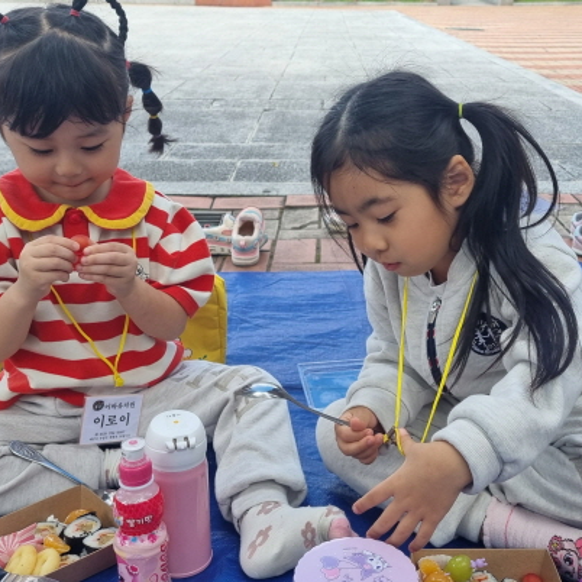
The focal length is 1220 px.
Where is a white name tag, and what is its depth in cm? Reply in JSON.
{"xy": [110, 419], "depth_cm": 152.8}
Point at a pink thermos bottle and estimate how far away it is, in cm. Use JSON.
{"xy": [183, 488], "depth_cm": 130.1}
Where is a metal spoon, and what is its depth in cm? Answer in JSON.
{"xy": [284, 395], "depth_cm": 142.0}
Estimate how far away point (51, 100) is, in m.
1.384
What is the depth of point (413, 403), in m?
1.521
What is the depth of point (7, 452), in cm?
147.1
